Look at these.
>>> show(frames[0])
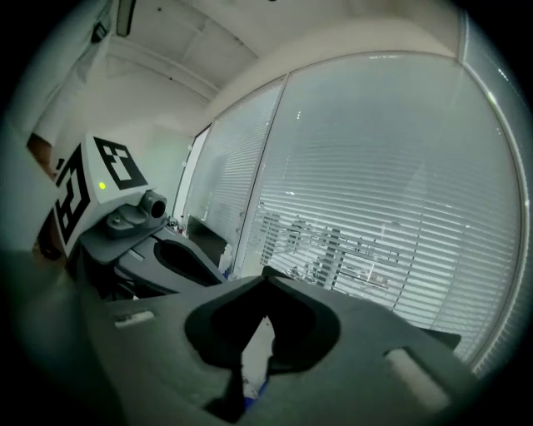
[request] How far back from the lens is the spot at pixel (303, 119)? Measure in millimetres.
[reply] Roughly 513 millimetres.
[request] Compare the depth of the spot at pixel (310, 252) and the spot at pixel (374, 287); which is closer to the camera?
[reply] The spot at pixel (374, 287).
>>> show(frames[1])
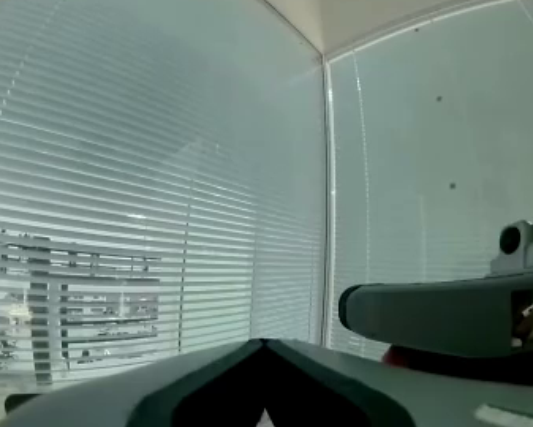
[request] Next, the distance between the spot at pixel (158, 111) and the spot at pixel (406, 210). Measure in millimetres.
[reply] Roughly 809 millimetres.
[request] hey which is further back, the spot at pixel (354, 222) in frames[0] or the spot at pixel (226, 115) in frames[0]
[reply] The spot at pixel (226, 115) in frames[0].
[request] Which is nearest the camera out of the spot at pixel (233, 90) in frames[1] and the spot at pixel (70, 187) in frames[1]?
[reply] The spot at pixel (70, 187) in frames[1].
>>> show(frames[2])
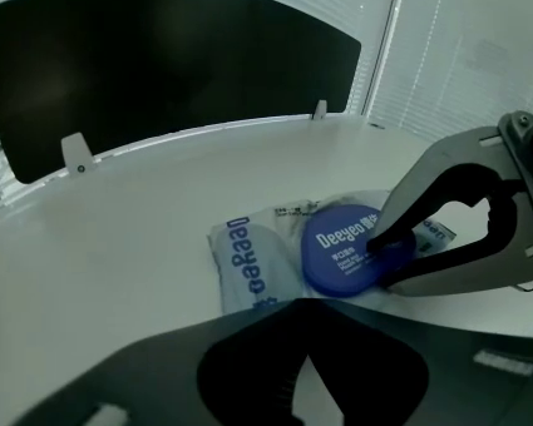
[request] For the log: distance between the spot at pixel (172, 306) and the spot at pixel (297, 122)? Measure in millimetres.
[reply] Roughly 439 millimetres.
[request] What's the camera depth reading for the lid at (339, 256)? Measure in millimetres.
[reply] Roughly 119 millimetres.
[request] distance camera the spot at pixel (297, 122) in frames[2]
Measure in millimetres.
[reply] Roughly 425 millimetres.
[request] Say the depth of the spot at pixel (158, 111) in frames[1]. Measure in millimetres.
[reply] Roughly 481 millimetres.
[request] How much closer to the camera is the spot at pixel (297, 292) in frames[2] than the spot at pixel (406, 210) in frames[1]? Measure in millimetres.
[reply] 659 millimetres.
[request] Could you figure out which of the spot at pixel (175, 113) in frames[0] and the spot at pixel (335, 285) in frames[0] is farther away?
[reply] The spot at pixel (175, 113) in frames[0].
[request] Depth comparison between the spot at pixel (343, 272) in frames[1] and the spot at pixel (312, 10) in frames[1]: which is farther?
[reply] The spot at pixel (312, 10) in frames[1].
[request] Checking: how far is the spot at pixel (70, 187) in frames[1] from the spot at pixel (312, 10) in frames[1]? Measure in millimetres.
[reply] Roughly 1447 millimetres.
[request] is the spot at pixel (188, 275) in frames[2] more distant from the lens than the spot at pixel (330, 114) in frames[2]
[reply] No.
